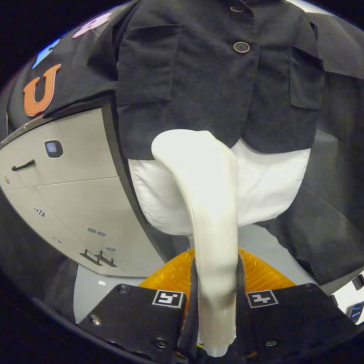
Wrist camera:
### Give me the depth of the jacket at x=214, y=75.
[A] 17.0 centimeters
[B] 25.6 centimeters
A

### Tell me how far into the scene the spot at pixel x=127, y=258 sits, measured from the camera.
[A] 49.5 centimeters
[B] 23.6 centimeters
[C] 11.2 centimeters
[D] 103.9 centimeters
A

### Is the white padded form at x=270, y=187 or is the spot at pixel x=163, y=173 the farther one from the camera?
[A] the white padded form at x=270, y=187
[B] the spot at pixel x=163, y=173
A

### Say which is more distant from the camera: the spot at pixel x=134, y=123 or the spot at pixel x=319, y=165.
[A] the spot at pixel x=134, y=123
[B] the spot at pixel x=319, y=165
B

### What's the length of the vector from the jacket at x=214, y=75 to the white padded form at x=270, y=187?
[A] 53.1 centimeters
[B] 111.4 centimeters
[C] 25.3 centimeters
C

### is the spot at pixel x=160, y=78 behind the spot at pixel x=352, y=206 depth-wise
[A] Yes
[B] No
B

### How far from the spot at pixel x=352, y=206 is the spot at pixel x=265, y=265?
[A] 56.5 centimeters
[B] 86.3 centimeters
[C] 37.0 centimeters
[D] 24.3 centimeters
B

